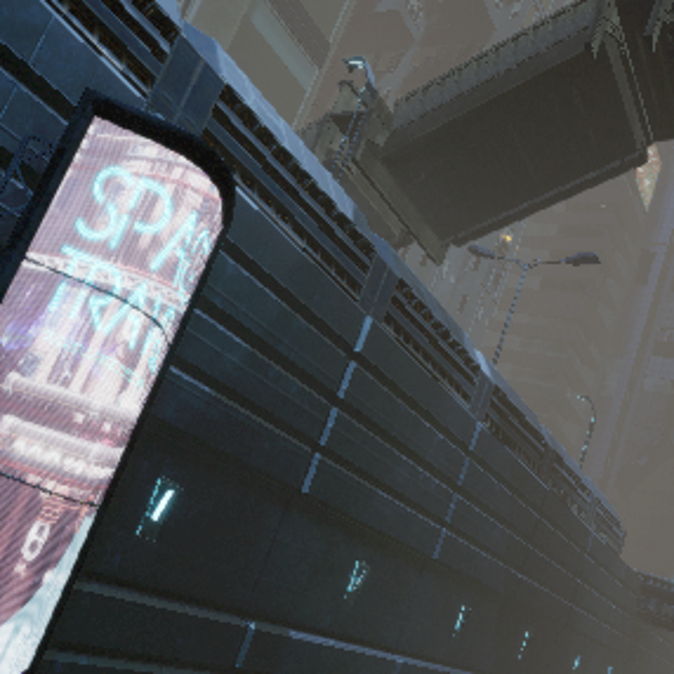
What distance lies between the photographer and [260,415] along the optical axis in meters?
12.5

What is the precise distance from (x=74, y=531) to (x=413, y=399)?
325 inches

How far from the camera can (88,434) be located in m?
9.81

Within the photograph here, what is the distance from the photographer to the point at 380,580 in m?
16.5

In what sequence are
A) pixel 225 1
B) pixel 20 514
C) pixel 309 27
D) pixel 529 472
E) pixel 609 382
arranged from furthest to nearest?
1. pixel 609 382
2. pixel 309 27
3. pixel 225 1
4. pixel 529 472
5. pixel 20 514

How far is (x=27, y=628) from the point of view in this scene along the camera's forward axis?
915 centimetres

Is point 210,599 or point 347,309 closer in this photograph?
point 210,599

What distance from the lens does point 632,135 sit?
20593 mm

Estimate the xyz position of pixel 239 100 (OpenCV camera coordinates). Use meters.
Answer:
(-1.51, -3.57, 11.61)

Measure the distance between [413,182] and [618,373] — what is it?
59.3 metres

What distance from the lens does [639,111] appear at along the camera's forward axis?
67.2ft

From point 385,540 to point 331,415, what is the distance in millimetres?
4082

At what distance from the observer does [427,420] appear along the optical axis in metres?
17.2

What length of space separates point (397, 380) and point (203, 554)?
5593 millimetres

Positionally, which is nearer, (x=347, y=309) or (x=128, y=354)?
(x=128, y=354)

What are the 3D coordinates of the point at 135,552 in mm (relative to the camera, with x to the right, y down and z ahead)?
(-2948, 3163, 10710)

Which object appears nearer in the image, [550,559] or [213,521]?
[213,521]

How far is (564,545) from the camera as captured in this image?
84.1 feet

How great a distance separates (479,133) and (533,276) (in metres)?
55.2

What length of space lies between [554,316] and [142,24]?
210 feet

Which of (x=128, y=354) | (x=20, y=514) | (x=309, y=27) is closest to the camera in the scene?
(x=20, y=514)

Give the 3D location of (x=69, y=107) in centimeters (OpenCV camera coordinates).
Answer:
(-316, -268, 886)

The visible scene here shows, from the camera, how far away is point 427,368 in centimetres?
1738
